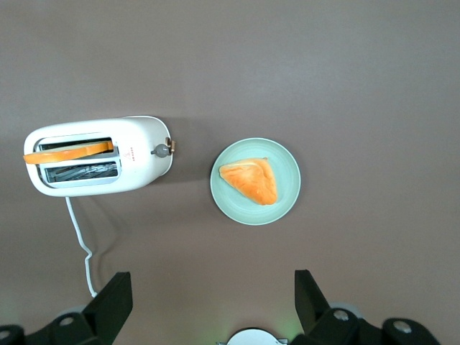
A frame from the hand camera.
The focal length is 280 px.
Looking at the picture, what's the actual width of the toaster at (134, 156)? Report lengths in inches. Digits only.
5.0
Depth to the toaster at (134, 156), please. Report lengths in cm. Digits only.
46.5
